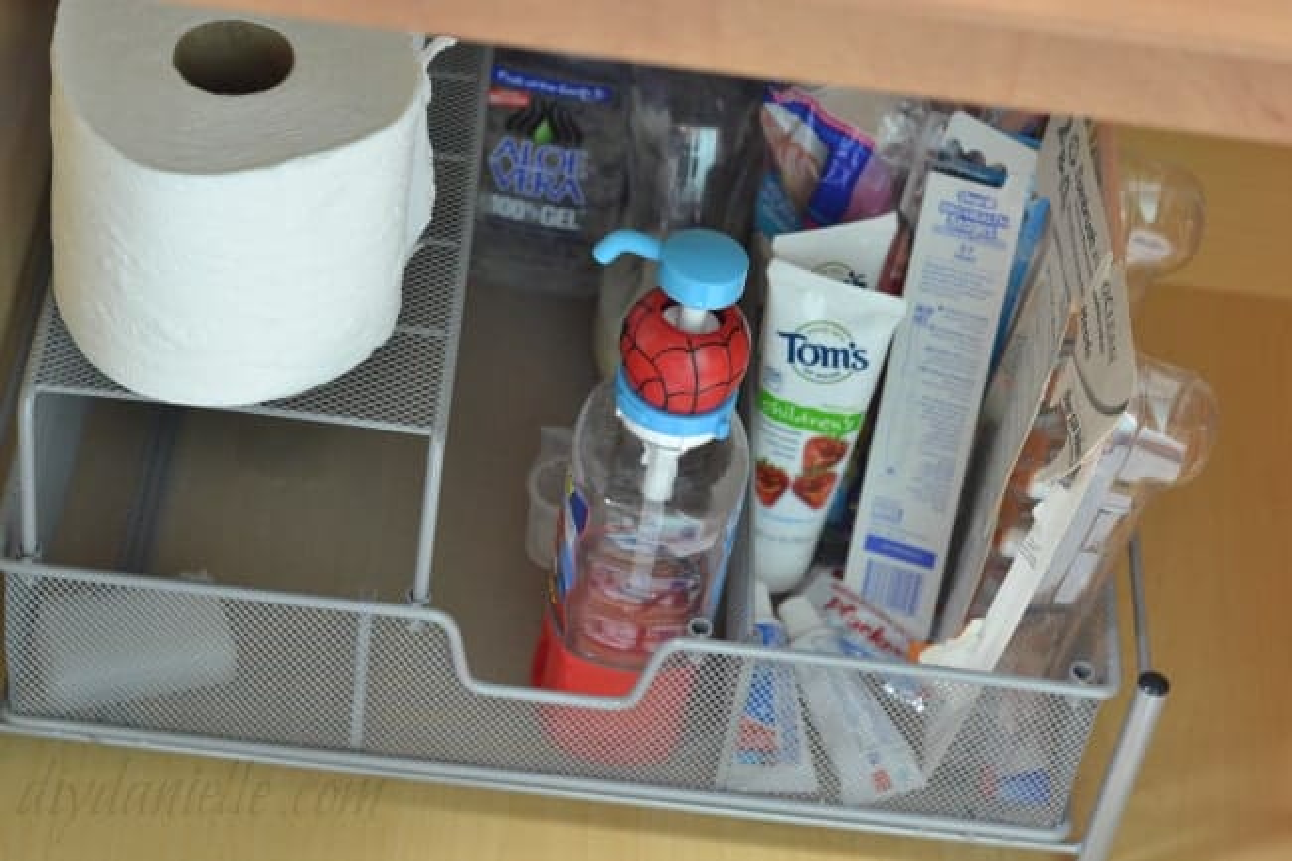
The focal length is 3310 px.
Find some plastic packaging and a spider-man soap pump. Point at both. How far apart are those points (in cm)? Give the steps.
Plastic packaging: at (937, 380), depth ≈ 131.2 cm
Spider-man soap pump: at (654, 472), depth ≈ 124.5 cm
Gap in the image plane ≈ 11.8 cm
Depth gap = 131.2 - 124.5 = 6.7 cm
Straight-line distance = √(gap in the image plane² + depth gap²) = √(11.8² + 6.7²) = 13.6 cm
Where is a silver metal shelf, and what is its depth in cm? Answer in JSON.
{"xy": [364, 388], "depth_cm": 123.5}
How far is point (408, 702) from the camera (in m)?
1.28
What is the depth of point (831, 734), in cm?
128.4
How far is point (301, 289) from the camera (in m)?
1.17
